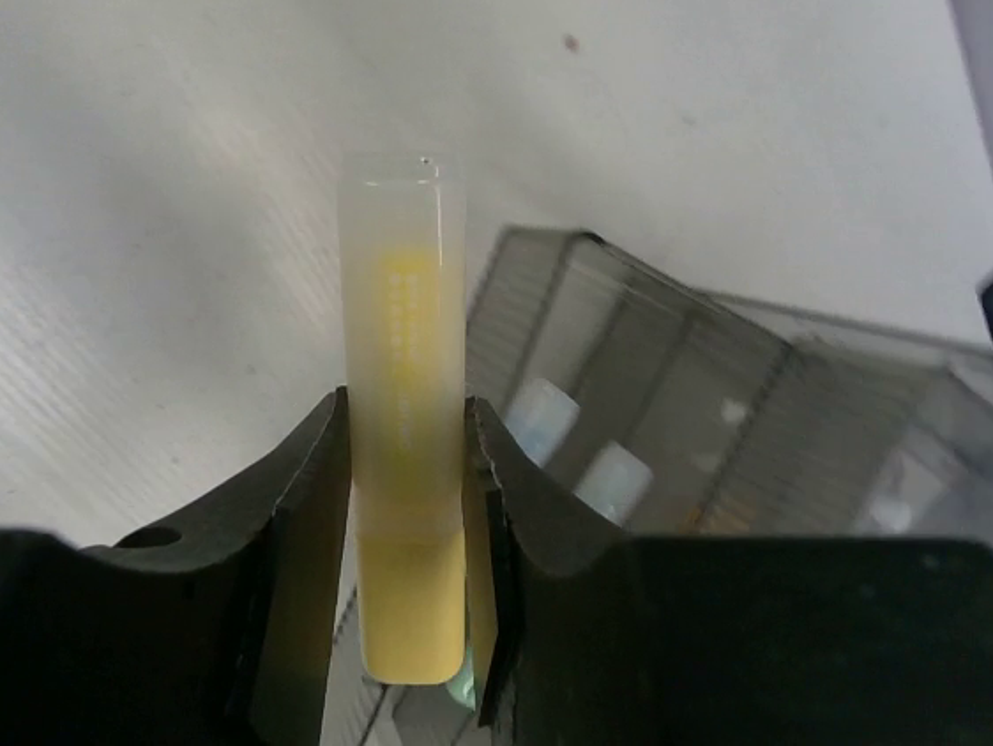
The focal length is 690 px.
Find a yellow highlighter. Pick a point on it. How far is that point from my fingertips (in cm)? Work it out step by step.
Where the fingertips would meet: at (409, 409), depth ≈ 14.9 cm
Yellow highlighter: at (400, 202), depth ≈ 14.0 cm
Ahead = object depth − fingertip depth = 14.0 − 14.9 = -0.9 cm
Right of the fingertips ≈ -0.1 cm
Down from the fingertips ≈ -4.3 cm
Straight-line distance = √(ahead² + right² + down²) = √((-0.9)² + (-0.1)² + (-4.3)²) = 4.4 cm
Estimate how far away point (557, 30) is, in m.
0.304
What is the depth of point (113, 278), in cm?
25.9
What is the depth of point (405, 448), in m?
0.144
